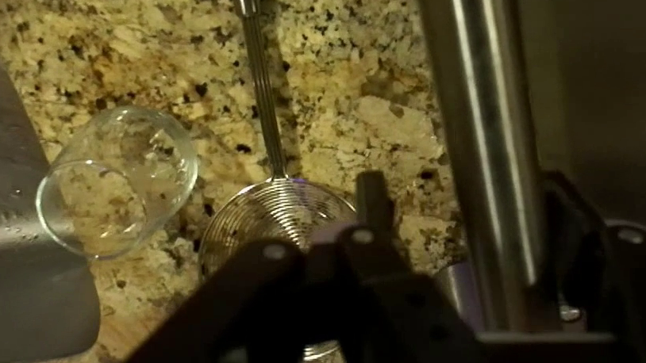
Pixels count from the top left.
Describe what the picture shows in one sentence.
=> A dark gripper reaches over a speckled stone countertop where a clear glass lies on its side near a metal strainer with a coiled-wire head, with a shiny metal bar at the right.
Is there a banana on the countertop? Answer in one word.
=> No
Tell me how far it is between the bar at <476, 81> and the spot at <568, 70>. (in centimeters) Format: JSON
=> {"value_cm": 30.4}
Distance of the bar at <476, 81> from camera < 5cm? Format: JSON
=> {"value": false}
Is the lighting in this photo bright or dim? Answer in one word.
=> Dim
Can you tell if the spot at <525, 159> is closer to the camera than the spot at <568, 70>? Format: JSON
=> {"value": true}
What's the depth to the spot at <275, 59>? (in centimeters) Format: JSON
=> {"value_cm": 42.1}
